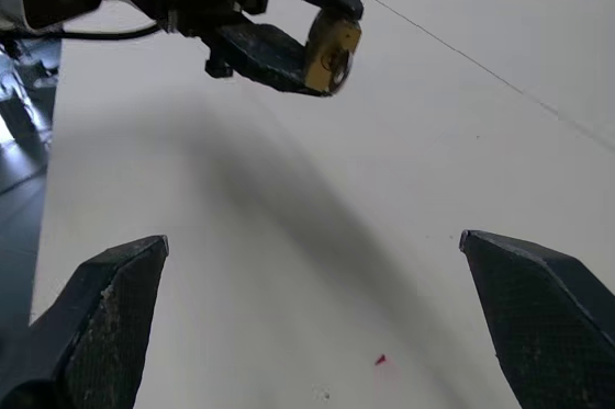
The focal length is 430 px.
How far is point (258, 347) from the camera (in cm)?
22.2
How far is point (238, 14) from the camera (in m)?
0.18
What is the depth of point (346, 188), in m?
0.31
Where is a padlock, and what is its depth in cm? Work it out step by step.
Position in the image: (331, 49)
Opposite edges: (316, 91), (341, 14)
Size in pixels = sqrt((341 - 316)**2 + (91 - 14)**2) = 81 px
Physical size ~ 2.5 cm
Depth = focal length * physical size / size in pixels = 430 * 2.5 / 81 = 13.3 cm
